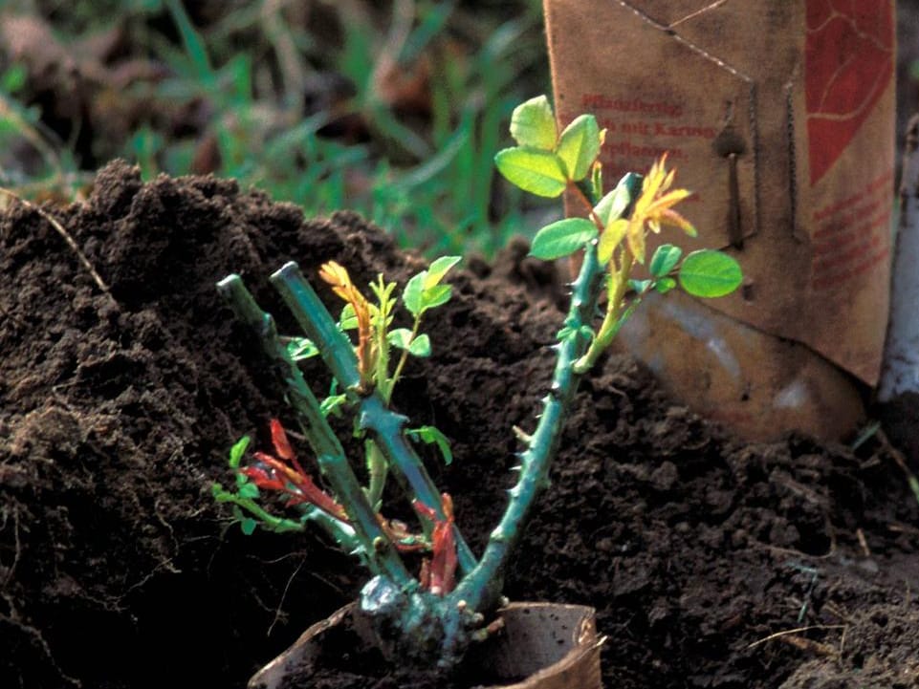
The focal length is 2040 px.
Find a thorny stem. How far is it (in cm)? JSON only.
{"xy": [538, 444], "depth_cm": 80.7}
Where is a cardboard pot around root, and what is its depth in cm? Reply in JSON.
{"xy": [493, 662], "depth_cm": 80.9}
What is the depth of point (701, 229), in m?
1.02
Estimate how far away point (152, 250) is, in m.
0.94
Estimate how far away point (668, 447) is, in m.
0.99
